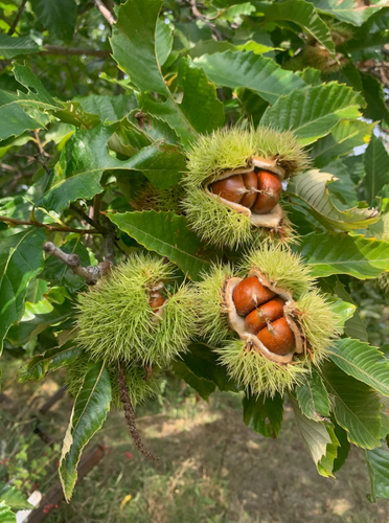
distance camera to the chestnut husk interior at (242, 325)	33.1 cm
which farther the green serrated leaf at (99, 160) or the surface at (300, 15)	the surface at (300, 15)
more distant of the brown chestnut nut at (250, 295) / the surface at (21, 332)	the surface at (21, 332)
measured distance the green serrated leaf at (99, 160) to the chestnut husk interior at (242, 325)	13.8 cm
